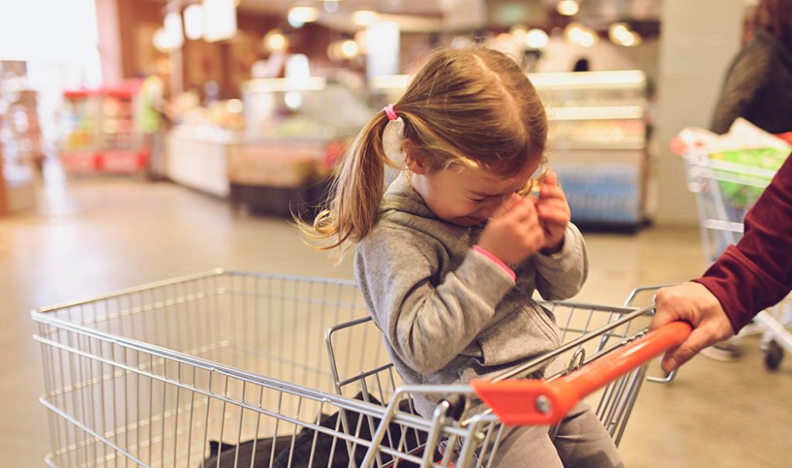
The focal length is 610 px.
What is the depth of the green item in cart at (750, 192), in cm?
224.8
